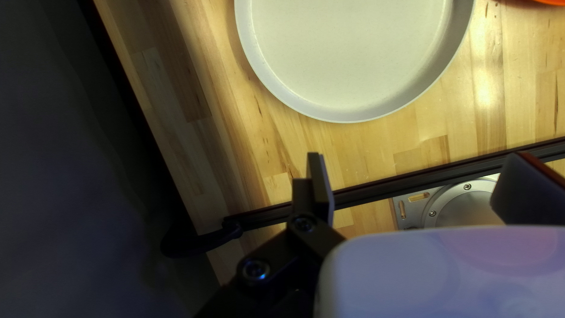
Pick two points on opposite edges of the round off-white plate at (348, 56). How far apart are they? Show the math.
Physical size ≈ 22.4 cm
Edge pixels: (249, 61), (450, 61)
Size in the image = 450 − 249 = 201 px
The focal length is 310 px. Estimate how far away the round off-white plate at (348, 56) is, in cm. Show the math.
Depth = focal length × physical size ÷ size in the image = 310 × 22.4 ÷ 201 = 34.5 cm
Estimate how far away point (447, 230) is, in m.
0.08
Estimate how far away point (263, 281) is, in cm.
9.0
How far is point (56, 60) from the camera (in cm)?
41.3
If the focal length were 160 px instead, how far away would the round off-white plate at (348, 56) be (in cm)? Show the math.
Depth = focal length × physical size ÷ size in the image = 160 × 22.4 ÷ 201 = 17.8 cm
